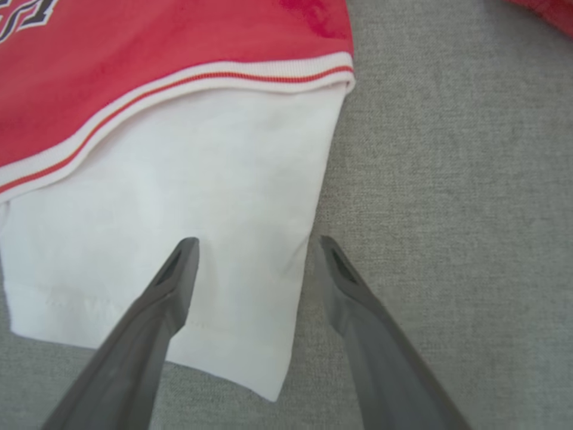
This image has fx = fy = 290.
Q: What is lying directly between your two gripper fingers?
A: It is a piece of plain white cloth.
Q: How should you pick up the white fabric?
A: Pinch a free edge or corner gently between the fingers and lift slowly so the cloth doesn't bunch up or slip.
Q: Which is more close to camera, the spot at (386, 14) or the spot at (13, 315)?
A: The spot at (13, 315).
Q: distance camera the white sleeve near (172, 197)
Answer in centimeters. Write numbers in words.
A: Eleven centimetres.
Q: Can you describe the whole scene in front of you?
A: My two dark gripper fingers are open above a plain grey surface. On the left lies red fabric with a striped white border and a white section of cloth extending from beneath it. A bit more red material shows in the top right corner.
